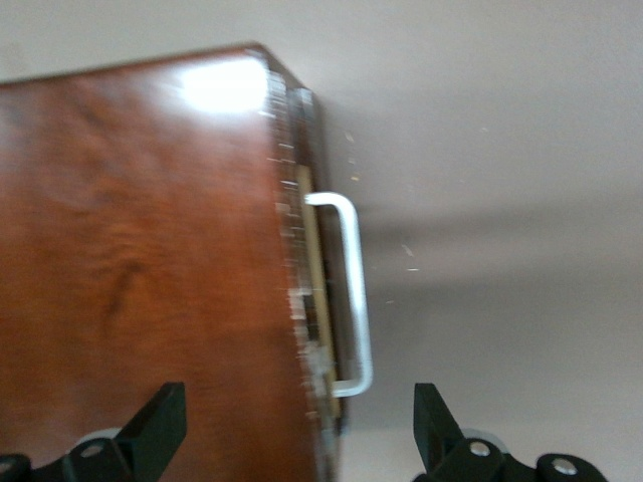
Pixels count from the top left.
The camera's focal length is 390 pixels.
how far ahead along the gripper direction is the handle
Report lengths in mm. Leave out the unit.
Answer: 149
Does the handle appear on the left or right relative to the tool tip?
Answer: right
